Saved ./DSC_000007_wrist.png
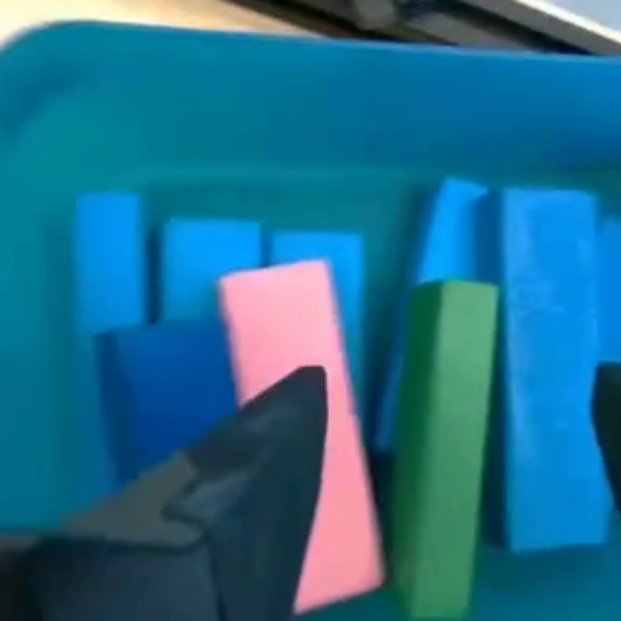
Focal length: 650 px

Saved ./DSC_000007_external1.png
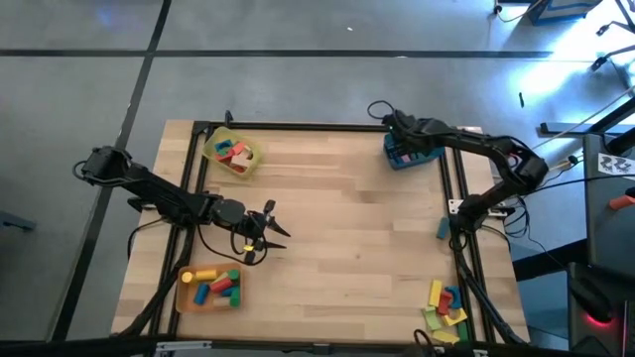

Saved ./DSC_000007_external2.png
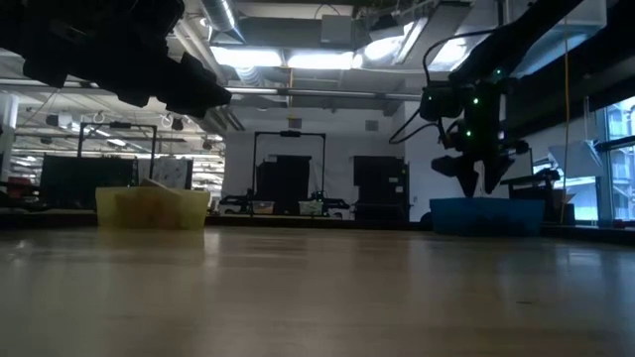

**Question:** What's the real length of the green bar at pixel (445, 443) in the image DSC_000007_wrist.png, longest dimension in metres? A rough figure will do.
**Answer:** It's about 0.07 meters long.

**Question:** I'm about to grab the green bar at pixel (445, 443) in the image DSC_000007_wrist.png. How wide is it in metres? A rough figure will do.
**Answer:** Somewhere near 0.02 meters.

